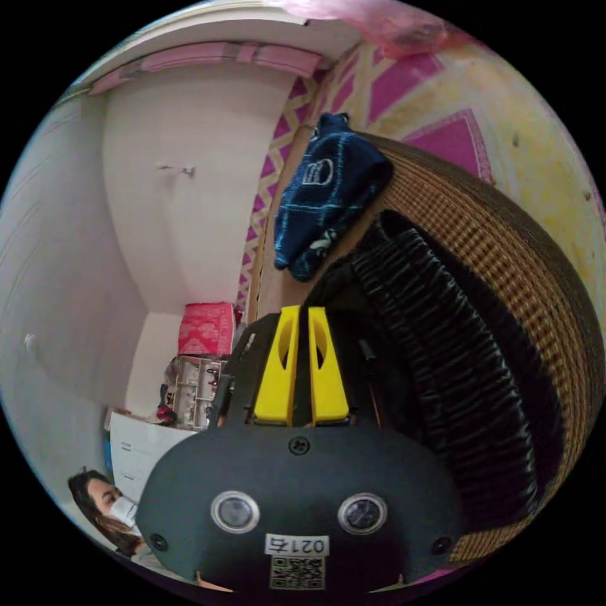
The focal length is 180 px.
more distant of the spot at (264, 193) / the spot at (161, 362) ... The spot at (161, 362).
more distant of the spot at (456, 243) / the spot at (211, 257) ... The spot at (211, 257).
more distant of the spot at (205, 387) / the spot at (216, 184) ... The spot at (205, 387).
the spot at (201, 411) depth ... 2.89 m.
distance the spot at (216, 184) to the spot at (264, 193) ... 0.66 m.
